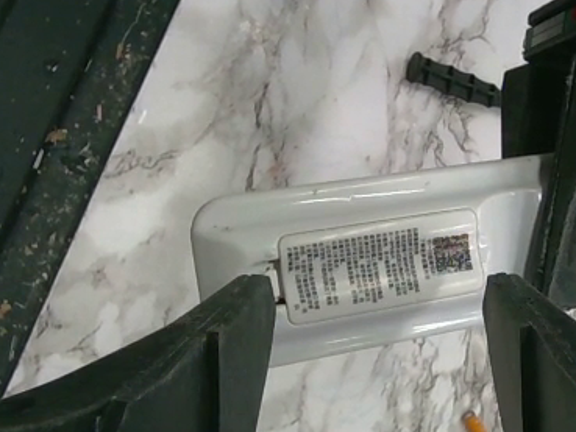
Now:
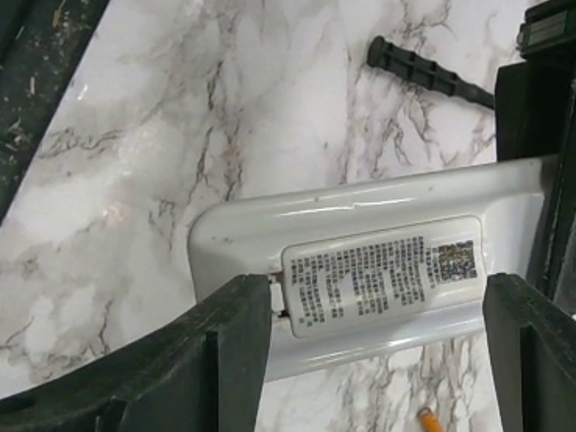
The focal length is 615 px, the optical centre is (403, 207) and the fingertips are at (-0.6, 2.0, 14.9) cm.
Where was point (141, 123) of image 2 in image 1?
[195, 143]
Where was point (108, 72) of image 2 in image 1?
[164, 98]
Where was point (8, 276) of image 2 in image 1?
[80, 285]
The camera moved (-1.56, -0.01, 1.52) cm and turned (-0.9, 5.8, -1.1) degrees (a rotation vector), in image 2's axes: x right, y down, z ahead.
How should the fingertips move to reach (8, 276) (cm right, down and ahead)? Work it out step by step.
Match in image 1: (80, 285)
Lens distortion: too large to triangulate
Depth ≈ 29.3 cm
Right of the camera ≈ -19.1 cm
Down from the camera ≈ 3.3 cm
From the fingertips = (right, down, depth) − fingertips = (-19.1, 3.3, 29.3) − (-0.6, 2.0, 14.9) = (-18.5, 1.3, 14.4) cm
If I closed now, would that point be between the fingertips? no
